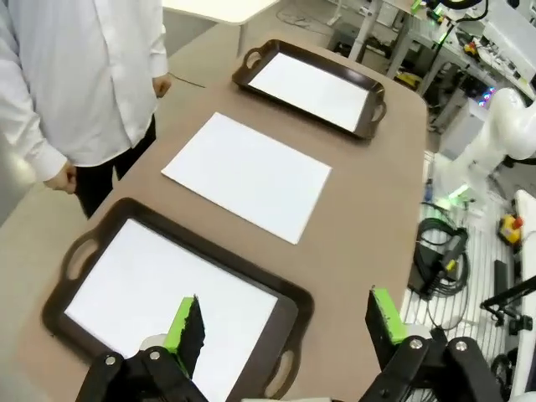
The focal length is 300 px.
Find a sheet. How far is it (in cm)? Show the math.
Pixel: (249, 175)
Edges: (187, 143), (314, 207)
Size in the image = √((314 - 187)² + (207 - 143)²) = 142 px
Physical size ≈ 30.1 cm
Distance from the camera = focal length × physical size / size in the image = 300 × 30.1 / 142 = 63.6 cm
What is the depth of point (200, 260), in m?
0.500
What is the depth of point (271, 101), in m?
0.742
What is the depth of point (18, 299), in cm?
107.5
